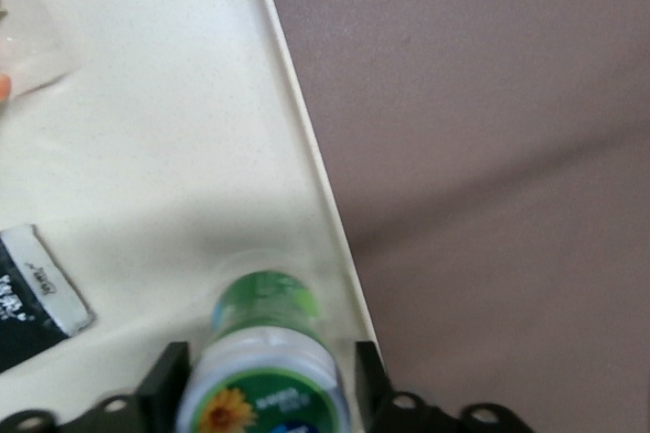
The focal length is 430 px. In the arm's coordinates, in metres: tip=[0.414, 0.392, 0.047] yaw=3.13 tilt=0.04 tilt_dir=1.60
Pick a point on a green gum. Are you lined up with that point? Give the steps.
Green gum: at (263, 387)
Going straight down, the gripper lands at: (275, 356)
Error right in the image ≈ -0.002 m
Error up in the image ≈ 0.005 m (measured in the arm's xy plane; from this camera angle, the point appears below the landing spot)
Image right, in the arm's axes = (cos(yaw), sin(yaw)) = (cos(3.13), sin(3.13)) = (-1.000, 0.012)
Image up, in the arm's axes = (-sin(yaw), cos(yaw)) = (-0.012, -1.000)
Move = error right * image right + error up * image up = -0.002 * (-1.000, 0.012) + 0.005 * (-0.012, -1.000) = (0.002, -0.005) m
Target = tip + move = (0.414, 0.392) + (0.002, -0.005) = (0.416, 0.387) m
Length of the move = sqrt(0.002^2 + (-0.005)^2) = 0.005 m
Lined up (within 0.02 m)? 0.005 < 0.02, so yes
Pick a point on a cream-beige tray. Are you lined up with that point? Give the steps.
Cream-beige tray: at (164, 144)
Going straight down, the gripper lands at: (275, 356)
Error right in the image ≈ -0.051 m
Error up in the image ≈ 0.077 m
Image right, in the arm's axes = (cos(yaw), sin(yaw)) = (cos(3.13), sin(3.13)) = (-1.000, 0.012)
Image up, in the arm's axes = (-sin(yaw), cos(yaw)) = (-0.012, -1.000)
Move = error right * image right + error up * image up = -0.051 * (-1.000, 0.012) + 0.077 * (-0.012, -1.000) = (0.050, -0.078) m
Target = tip + move = (0.414, 0.392) + (0.050, -0.078) = (0.464, 0.314) m
Length of the move = sqrt(0.050^2 + (-0.078)^2) = 0.093 m
Lined up (within 0.02 m)? 0.093 >= 0.02, so no
